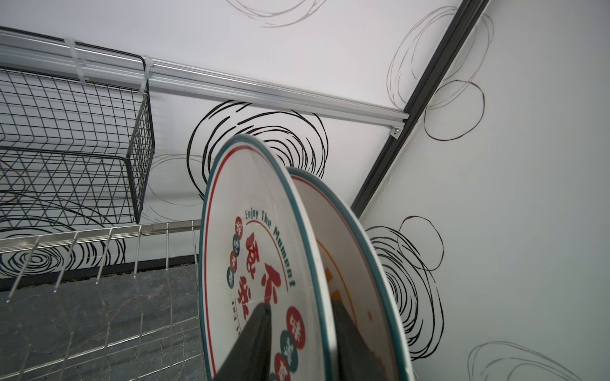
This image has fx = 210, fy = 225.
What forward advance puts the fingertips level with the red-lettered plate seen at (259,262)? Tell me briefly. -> Roughly 4.3 cm.
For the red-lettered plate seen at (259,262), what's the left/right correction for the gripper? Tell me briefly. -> Roughly 2.4 cm left.
